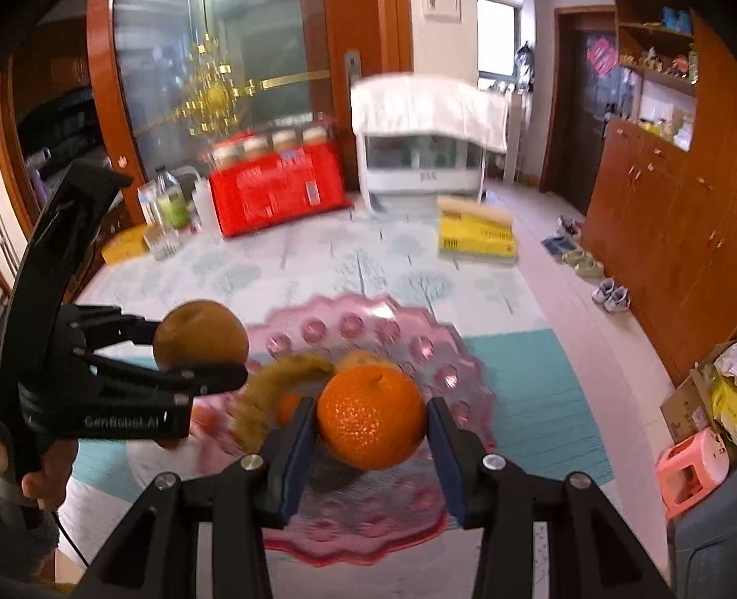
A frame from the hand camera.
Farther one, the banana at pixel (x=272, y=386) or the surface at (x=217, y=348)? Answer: the banana at pixel (x=272, y=386)
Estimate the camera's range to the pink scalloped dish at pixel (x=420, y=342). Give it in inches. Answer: 12.3in
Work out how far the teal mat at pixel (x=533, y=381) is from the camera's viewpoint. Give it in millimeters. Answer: 314mm
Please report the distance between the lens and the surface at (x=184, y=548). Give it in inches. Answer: 1.7in
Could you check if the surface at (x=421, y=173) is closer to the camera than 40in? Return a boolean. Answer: true
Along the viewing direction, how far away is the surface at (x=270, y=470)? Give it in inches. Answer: 2.8in
